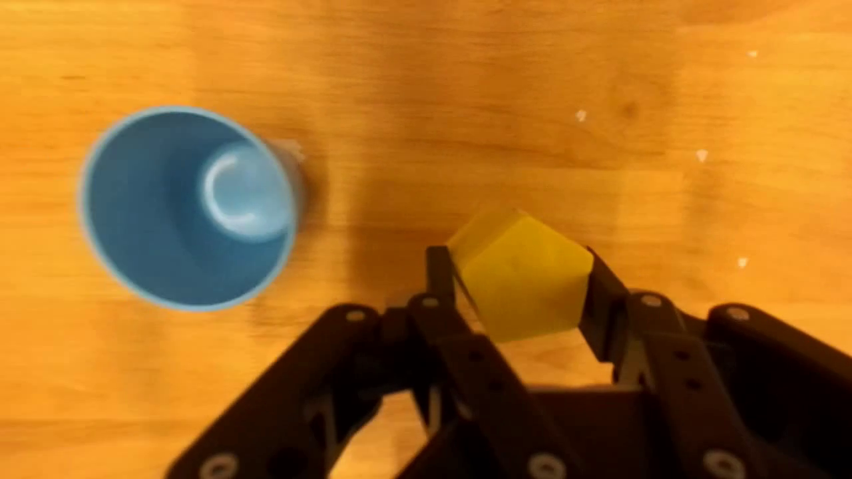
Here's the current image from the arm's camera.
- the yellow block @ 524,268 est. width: 4 centimeters
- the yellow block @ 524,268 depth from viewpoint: 15 centimeters
